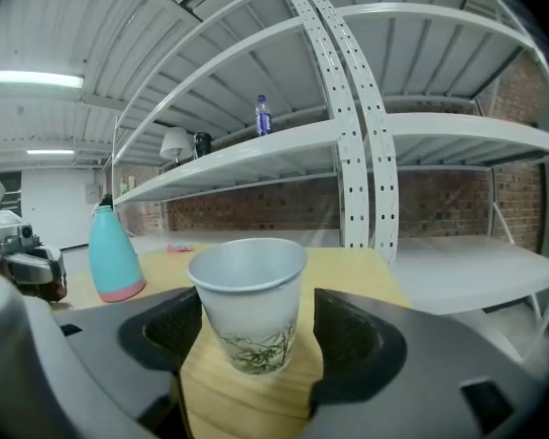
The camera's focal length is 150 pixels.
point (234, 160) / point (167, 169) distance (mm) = 1693
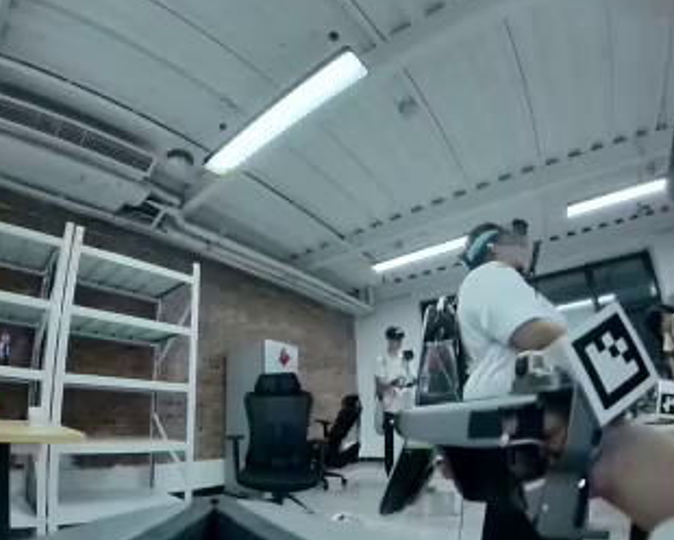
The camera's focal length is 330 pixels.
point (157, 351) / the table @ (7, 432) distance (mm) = 1861
